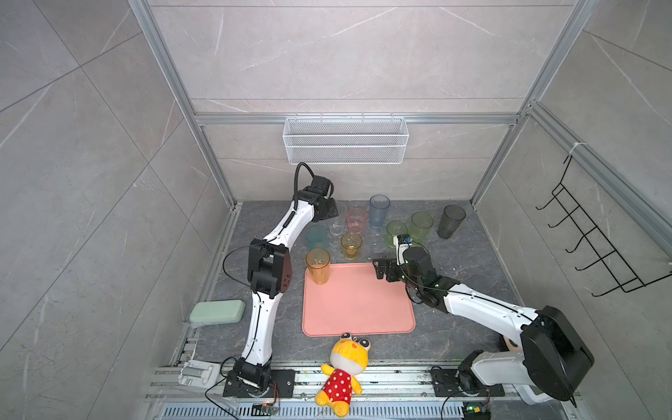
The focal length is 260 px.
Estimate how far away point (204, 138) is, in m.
0.994
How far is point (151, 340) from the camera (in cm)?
76.1
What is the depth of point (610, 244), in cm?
63.6
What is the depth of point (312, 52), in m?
0.789
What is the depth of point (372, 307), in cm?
89.7
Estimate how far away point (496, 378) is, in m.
0.585
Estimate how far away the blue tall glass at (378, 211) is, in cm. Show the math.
True size ≈ 15.3 cm
Opposite edges: (374, 228), (381, 194)
Apparent size = √((381 − 374)² + (228 − 194)²) = 35 px
Distance from the camera = focal length × true size / apparent size = 260 × 15.3 / 35 = 113.7 cm
